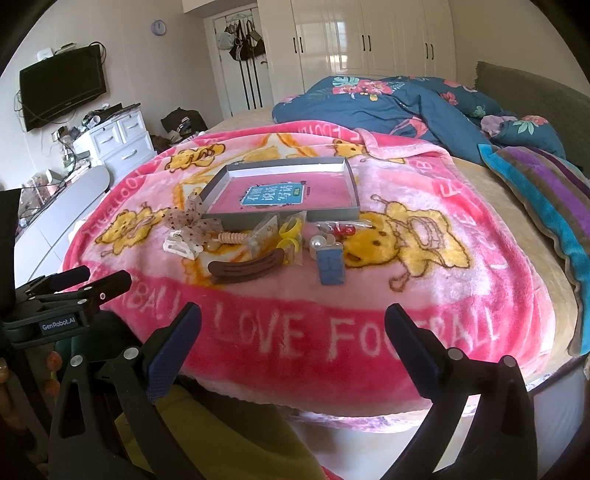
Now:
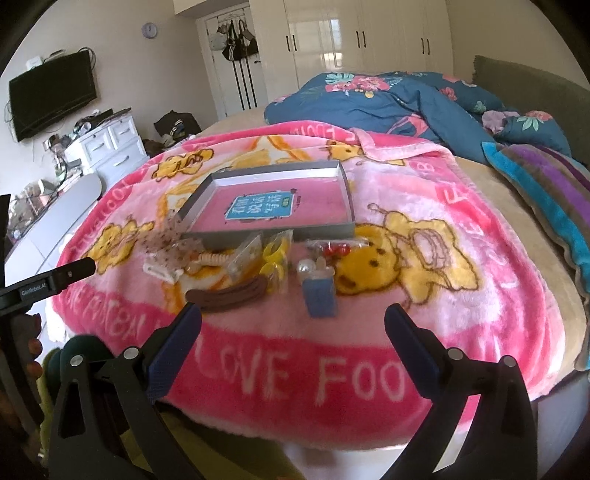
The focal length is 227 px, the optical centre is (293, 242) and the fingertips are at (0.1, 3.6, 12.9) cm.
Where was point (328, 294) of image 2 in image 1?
[338, 263]
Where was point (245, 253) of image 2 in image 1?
[264, 230]
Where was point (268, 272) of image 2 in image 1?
[284, 246]
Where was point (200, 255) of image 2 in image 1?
[219, 234]
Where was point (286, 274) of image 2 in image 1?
[301, 248]
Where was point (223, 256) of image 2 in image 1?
[241, 234]
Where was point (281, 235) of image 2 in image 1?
[295, 216]
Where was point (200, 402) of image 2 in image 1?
[215, 368]
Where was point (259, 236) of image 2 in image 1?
[276, 216]
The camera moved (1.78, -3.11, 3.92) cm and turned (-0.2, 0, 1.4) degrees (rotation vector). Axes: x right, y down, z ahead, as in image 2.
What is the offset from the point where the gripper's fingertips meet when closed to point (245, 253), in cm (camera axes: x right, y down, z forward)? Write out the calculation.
Match in image 1: (264, 230)
Lens distortion: small
Corrected for the turn = (264, 230) rotated by (0.2, 0, -1.4) degrees = (264, 230)
Parallax in y = 230 - 253 = -23 px
Pixels from centre = 230 - 242 = -12 px
Depth = (focal length · move down - pixels from centre · move ahead) / parallax = (227 · (-3.11) - (-12) · 3.92) / (-23) = (-705.97 - (-47.04)) / (-23) = -658.93 / (-23) = 28.6 cm
Right of the camera = (x - centre x) · depth / focal length = (245 - 293) · 28.6 / 227 = -6.0 cm
Down from the camera = (y - centre y) · depth / focal length = (253 - 242) · 28.6 / 227 = 1.4 cm
From the fingertips = (right, down, depth) - fingertips = (-6.0, 1.4, 28.6) - (0.1, 3.6, 12.9) = (-6.1, -2.2, 15.7) cm
Between the fingers? no
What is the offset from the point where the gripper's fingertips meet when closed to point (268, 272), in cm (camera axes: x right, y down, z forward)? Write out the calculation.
Match in image 1: (284, 246)
Lens distortion: small
Corrected for the turn = (284, 246) rotated by (0.2, 0, -1.4) degrees = (284, 245)
Parallax in y = 245 - 272 = -27 px
Pixels from centre = 245 - 242 = 3 px
Depth = (focal length · move down - pixels from centre · move ahead) / parallax = (227 · (-3.11) - 3 · 3.92) / (-27) = (-705.97 - 11.76) / (-27) = -717.73 / (-27) = 26.6 cm
Right of the camera = (x - centre x) · depth / focal length = (268 - 293) · 26.6 / 227 = -2.9 cm
Down from the camera = (y - centre y) · depth / focal length = (272 - 242) · 26.6 / 227 = 3.5 cm
From the fingertips = (right, down, depth) - fingertips = (-2.9, 3.5, 26.6) - (0.1, 3.6, 12.9) = (-3.0, -0.1, 13.7) cm
Between the fingers? no
